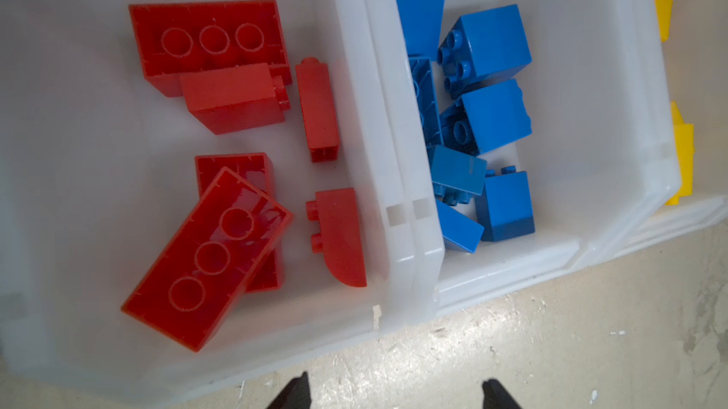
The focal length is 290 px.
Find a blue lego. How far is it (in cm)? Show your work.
Location: (484, 52)
Opposite edges: (439, 62), (525, 36)
Span in pixels = √((525 - 439)² + (62 - 36)²) = 90 px
Real span ≈ 5.3 cm
Distance = focal length · real span / span in pixels = 290 · 5.3 / 90 = 17.1 cm
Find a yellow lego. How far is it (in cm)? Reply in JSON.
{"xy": [683, 129], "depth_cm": 19.8}
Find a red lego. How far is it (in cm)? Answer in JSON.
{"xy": [192, 284], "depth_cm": 11.7}
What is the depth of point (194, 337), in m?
0.115
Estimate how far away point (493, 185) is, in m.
0.180
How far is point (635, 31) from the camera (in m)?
0.130
